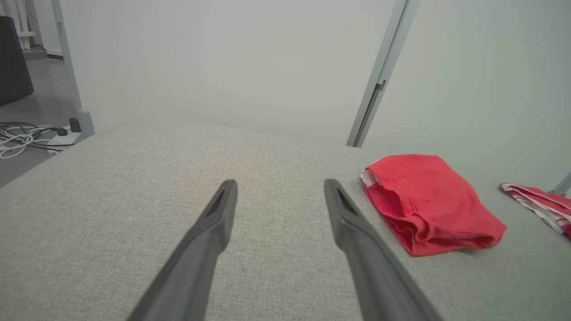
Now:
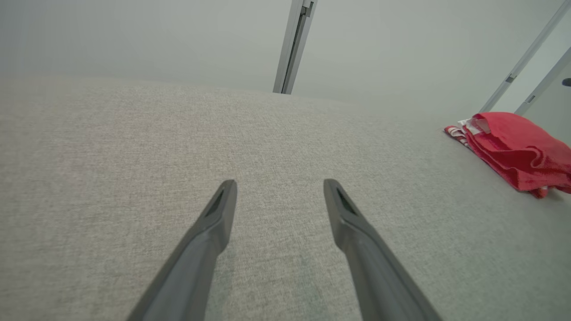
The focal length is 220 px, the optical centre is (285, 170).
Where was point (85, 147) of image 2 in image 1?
[261, 167]
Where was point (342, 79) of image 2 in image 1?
[409, 138]
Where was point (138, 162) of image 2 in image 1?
[285, 177]
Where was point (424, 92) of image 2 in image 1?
[496, 153]
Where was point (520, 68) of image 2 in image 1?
out of view
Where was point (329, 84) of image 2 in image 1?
[397, 141]
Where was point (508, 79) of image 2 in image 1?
out of view
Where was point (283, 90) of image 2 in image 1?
[355, 143]
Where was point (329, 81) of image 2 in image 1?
[396, 138]
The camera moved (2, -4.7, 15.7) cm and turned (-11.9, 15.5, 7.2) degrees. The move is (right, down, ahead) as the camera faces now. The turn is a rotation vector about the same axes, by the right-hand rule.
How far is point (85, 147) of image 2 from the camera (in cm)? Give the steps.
Same point in image 1: (261, 167)
Lens distortion: too large to triangulate
Depth ≈ 16.7 cm
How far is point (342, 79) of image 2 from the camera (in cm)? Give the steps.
Same point in image 1: (409, 138)
Lens distortion: small
With the camera's turn undone = (409, 138) rotated by (11.9, -15.5, -7.2) degrees = (337, 84)
Shift in x = 337 - 342 = -5 px, too small to triangulate
Depth ≈ 74.8 cm
